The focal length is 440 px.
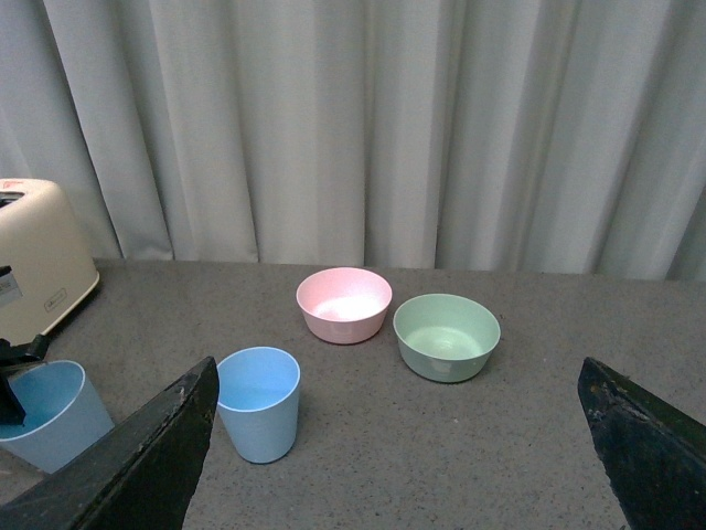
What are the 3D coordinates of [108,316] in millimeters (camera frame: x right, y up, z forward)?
(-334, -63, 594)

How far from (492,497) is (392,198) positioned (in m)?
0.419

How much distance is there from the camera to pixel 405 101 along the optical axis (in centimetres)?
57.9

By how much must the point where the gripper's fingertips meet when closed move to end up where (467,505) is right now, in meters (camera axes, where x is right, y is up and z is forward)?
(0.087, -0.173, 0.263)

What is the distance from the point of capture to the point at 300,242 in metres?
0.694

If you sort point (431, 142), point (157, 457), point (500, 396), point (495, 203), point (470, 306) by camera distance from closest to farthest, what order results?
point (157, 457), point (500, 396), point (470, 306), point (431, 142), point (495, 203)

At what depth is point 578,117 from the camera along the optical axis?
0.601m

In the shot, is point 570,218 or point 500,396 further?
point 570,218

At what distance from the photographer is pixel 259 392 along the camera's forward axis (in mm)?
428

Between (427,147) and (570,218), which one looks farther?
(570,218)

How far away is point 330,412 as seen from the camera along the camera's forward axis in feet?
1.474

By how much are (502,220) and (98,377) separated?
57.7 cm

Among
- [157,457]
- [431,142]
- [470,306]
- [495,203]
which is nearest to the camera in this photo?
[157,457]

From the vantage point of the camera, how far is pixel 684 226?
0.638 meters

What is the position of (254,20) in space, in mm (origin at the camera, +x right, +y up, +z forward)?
(-122, 307, 536)

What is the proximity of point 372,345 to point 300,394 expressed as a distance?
11.3 cm

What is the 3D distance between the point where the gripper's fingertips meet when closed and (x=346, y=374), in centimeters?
40.8

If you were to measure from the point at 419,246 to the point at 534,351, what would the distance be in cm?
23.6

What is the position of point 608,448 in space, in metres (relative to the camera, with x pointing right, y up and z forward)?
(0.052, -0.036, 0.089)

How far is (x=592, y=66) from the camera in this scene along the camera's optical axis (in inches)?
22.35

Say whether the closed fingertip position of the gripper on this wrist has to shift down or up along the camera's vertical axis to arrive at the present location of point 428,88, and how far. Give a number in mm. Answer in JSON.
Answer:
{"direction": "up", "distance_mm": 255}

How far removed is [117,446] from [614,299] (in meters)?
0.690

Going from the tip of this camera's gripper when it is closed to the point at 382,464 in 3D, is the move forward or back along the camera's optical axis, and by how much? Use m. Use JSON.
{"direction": "forward", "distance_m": 0.297}

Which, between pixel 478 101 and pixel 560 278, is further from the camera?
pixel 560 278

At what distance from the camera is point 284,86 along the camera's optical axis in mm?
566

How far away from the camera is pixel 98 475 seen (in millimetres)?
63

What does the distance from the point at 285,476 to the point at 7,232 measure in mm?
408
